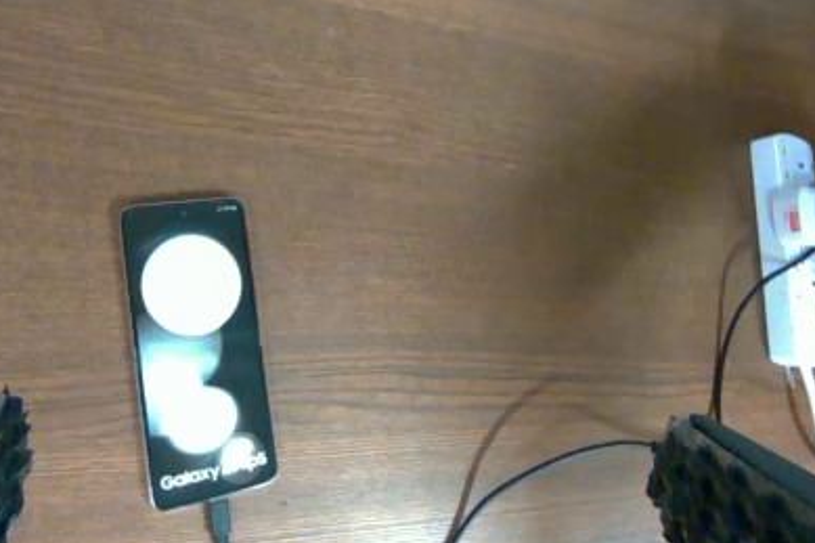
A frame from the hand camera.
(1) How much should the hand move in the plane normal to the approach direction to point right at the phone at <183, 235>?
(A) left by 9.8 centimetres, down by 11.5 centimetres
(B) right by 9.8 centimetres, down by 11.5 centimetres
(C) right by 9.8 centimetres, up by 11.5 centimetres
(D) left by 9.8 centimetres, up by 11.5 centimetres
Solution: A
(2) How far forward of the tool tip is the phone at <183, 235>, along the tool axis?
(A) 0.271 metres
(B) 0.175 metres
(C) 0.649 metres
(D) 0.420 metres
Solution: A
